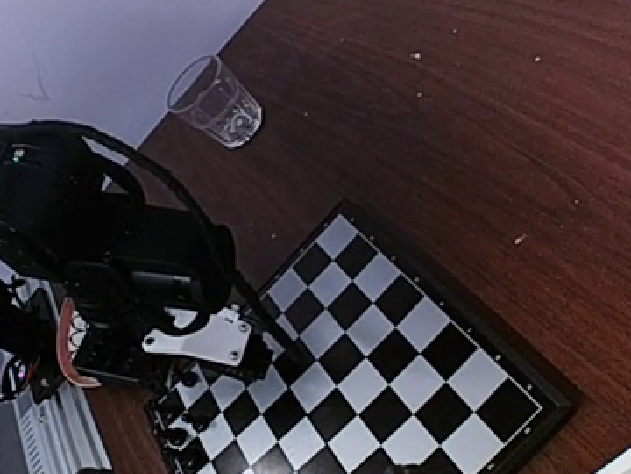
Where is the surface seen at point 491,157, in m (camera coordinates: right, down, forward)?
(0.148, -0.064, 0.481)

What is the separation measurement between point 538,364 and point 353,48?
1.408 ft

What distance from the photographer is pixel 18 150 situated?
30.7 centimetres

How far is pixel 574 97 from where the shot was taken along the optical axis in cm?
45.6

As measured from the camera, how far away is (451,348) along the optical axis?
1.329 ft

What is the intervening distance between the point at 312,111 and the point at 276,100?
7.2 centimetres

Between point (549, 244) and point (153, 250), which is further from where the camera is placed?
point (549, 244)

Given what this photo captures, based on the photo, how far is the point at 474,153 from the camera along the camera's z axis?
1.617 feet

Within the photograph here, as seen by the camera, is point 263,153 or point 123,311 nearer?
point 123,311

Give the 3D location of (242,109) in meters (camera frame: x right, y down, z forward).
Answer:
(-0.085, -0.149, 0.682)

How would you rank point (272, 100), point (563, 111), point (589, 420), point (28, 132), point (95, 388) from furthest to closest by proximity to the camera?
point (272, 100) → point (95, 388) → point (563, 111) → point (589, 420) → point (28, 132)

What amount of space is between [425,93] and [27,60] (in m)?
0.57

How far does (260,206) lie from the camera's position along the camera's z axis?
2.050 ft

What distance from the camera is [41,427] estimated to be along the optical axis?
0.65 metres

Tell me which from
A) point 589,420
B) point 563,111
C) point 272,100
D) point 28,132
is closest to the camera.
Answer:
point 28,132

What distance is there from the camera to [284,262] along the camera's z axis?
538 mm

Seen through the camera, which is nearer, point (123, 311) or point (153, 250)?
point (153, 250)

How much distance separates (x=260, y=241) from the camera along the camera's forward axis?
0.60 metres

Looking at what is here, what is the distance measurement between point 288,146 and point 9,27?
1.474 feet

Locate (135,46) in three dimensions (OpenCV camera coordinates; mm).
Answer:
(-270, -288, 840)

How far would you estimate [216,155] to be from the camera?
0.72 metres

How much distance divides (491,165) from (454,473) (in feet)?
0.80

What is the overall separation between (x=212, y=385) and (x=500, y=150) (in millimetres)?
320
